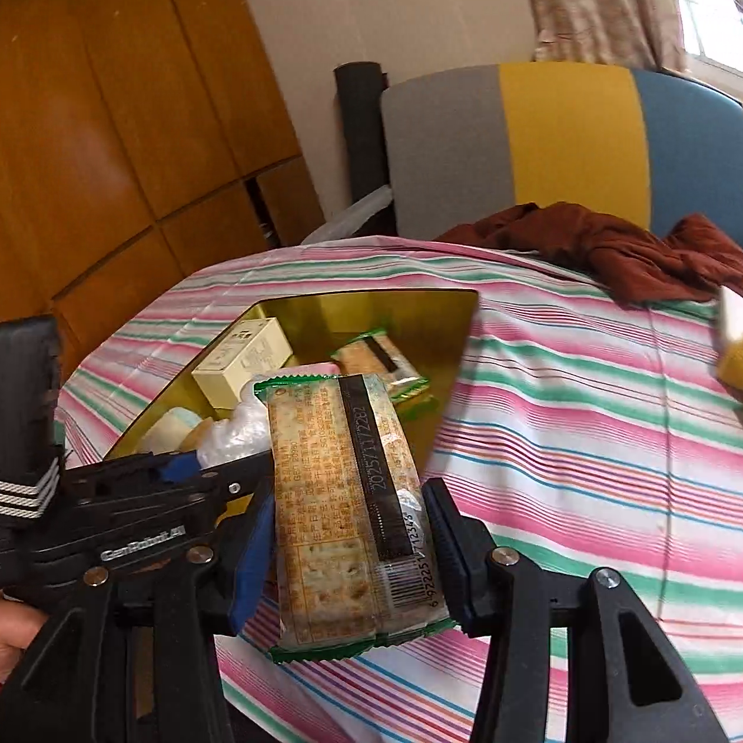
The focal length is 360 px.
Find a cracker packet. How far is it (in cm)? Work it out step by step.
Pixel: (341, 507)
Endpoints: (275, 519), (426, 511)
Apparent span = √((426 - 275)² + (519 - 511)²) = 151 px
Real span ≈ 4.6 cm
Distance = focal length · real span / apparent span = 360 · 4.6 / 151 = 11.0 cm
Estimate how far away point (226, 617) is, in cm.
6.2
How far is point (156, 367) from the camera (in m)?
0.509
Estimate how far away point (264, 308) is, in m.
0.435
